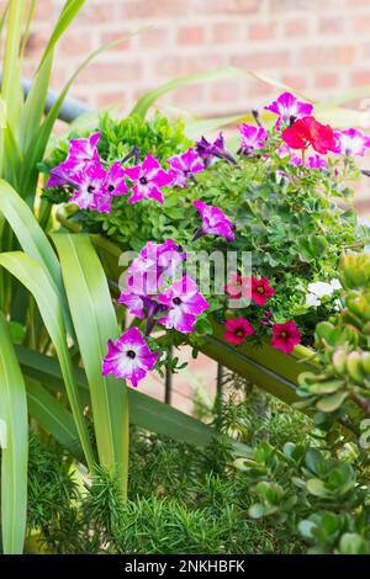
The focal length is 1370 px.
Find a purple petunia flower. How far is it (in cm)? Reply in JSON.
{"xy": [128, 357], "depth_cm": 160.7}
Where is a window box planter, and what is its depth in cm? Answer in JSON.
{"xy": [216, 348], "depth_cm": 174.6}
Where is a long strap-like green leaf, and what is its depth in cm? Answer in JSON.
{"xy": [95, 345], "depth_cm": 165.4}
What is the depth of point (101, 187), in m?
1.766
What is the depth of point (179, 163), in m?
1.827
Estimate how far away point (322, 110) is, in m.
2.051
